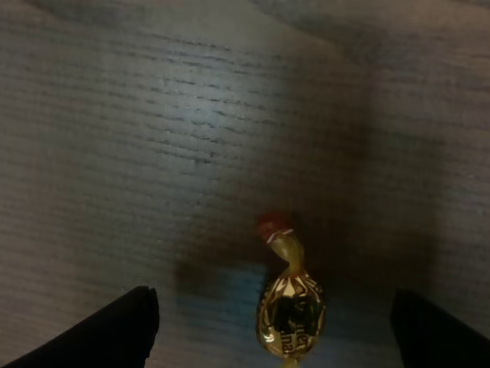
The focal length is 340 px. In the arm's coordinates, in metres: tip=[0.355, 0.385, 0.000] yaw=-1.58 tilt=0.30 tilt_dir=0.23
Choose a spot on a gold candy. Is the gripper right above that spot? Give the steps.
Gold candy: pixel (289, 307)
Where the gripper would land: (280, 289)
Offset right in the picture ≈ 0.003 m
Offset up in the picture ≈ -0.005 m
Picture right, in the arm's axes = (cos(yaw), sin(yaw)) = (cos(-1.58), sin(-1.58)) = (-0.009, -1.000)
Picture up, in the arm's axes = (-sin(yaw), cos(yaw)) = (1.000, -0.009)
Move = offset right · picture right + offset up · picture up = 0.003 · (-0.009, -1.000) + (-0.005) · (1.000, -0.009) = (-0.005, -0.003) m
Target = tip + move = (0.355, 0.385) + (-0.005, -0.003) = (0.350, 0.382) m
Length of the move = √((-0.005)² + (-0.003)²) = 0.006 m
Lined up (within 0.02 m)? 0.006 < 0.02, so yes
